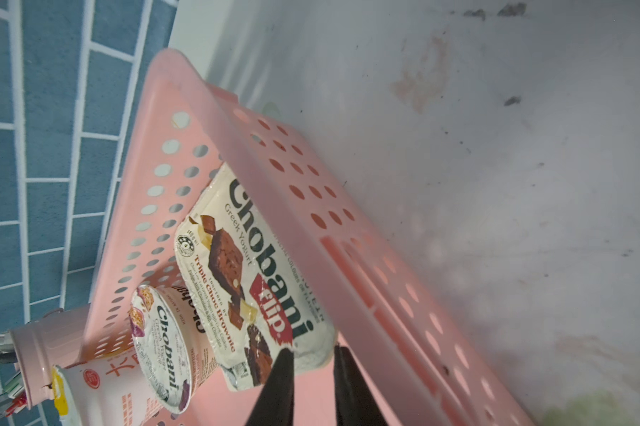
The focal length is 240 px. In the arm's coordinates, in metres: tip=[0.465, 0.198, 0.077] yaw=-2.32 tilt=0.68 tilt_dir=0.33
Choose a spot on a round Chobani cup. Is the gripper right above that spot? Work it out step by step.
Round Chobani cup: pixel (177, 362)
Where the gripper would land: (324, 342)
Error right in the picture ≈ -0.106 m
Error up in the picture ≈ -0.049 m
Picture right, in the arm's axes = (cos(yaw), sin(yaw)) = (cos(-2.32), sin(-2.32)) = (-0.681, -0.732)
Picture up, in the arm's axes = (-sin(yaw), cos(yaw)) = (0.732, -0.681)
Move = error right * picture right + error up * picture up = -0.106 * (-0.681, -0.732) + (-0.049) * (0.732, -0.681) = (0.036, 0.111) m
New position = tip + move = (0.465, 0.198) + (0.036, 0.111) = (0.501, 0.309) m
Length of the move = sqrt(0.036^2 + 0.111^2) = 0.117 m
Lined up (within 0.02 m)? 0.117 >= 0.02, so no
